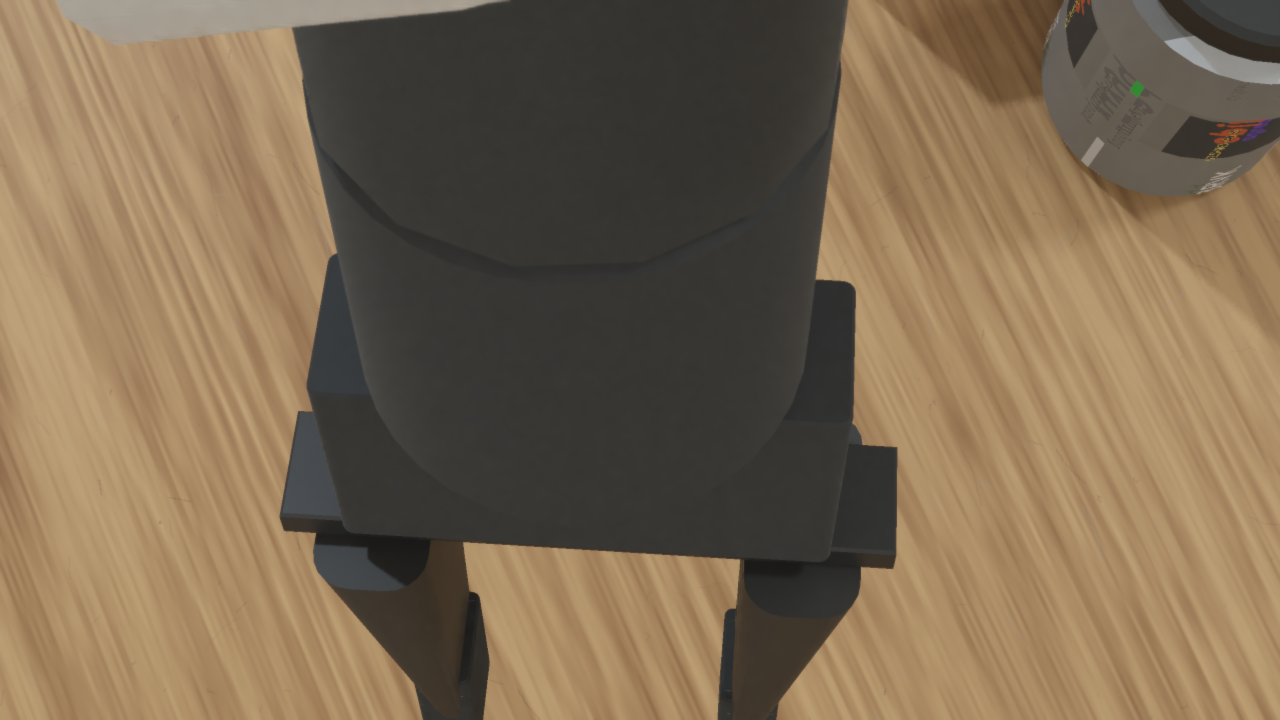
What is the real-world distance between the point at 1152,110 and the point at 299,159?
0.248m

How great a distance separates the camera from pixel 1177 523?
0.611 meters

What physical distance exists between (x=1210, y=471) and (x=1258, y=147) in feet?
0.313

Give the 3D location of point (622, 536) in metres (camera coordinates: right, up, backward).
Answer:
(-0.003, -0.027, -0.325)

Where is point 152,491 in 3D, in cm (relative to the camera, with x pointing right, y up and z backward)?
(-14.1, -3.8, -61.4)

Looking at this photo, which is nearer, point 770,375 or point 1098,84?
point 770,375

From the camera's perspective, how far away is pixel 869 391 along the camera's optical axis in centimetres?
61.8

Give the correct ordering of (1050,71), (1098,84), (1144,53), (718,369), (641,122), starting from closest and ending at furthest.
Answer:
(641,122) → (718,369) → (1144,53) → (1098,84) → (1050,71)

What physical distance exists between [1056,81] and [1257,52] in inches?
4.15

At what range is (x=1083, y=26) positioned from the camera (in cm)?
57.1

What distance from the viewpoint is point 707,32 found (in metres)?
0.201

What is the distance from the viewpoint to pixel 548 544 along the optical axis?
32.9 cm

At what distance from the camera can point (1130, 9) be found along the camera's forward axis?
52.9cm

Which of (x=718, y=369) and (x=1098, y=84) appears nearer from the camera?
(x=718, y=369)

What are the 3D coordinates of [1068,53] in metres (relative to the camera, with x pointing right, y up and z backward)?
(0.119, 0.085, -0.592)

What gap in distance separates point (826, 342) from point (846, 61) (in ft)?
1.157

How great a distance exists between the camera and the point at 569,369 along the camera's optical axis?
24.6 centimetres

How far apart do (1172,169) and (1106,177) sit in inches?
1.13

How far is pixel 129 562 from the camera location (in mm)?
610

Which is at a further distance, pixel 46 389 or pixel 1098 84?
pixel 46 389

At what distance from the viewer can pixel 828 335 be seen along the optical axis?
299mm

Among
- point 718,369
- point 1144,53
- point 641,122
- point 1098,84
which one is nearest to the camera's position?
point 641,122

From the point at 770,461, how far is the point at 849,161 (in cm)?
34.2
